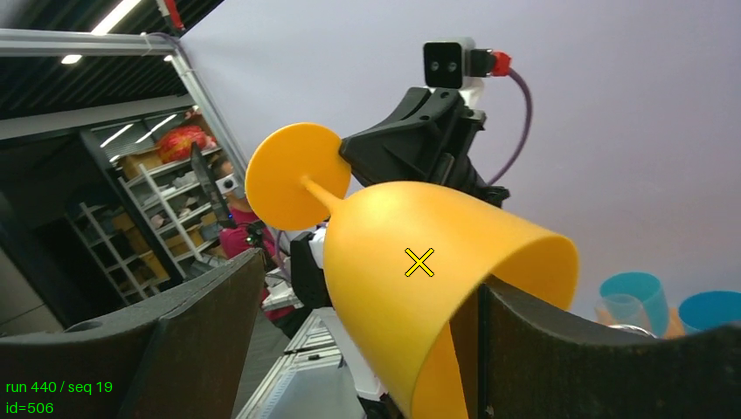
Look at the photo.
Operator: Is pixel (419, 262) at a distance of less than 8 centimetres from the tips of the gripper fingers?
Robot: Yes
